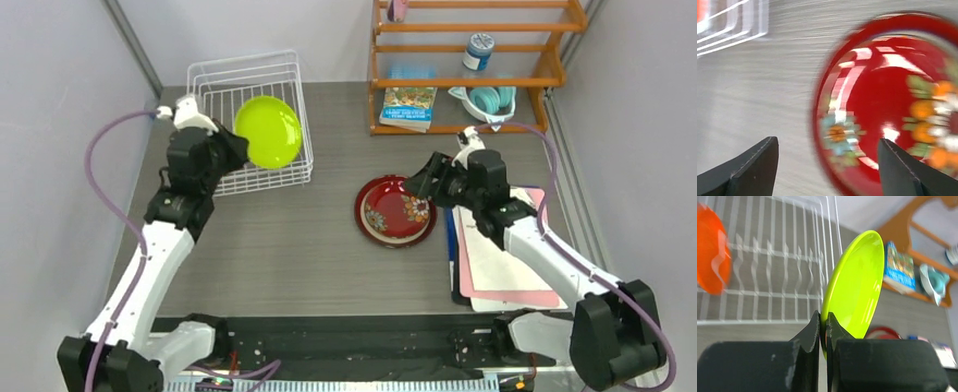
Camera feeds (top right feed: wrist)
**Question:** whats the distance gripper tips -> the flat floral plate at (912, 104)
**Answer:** Around 124 millimeters to the flat floral plate at (912, 104).

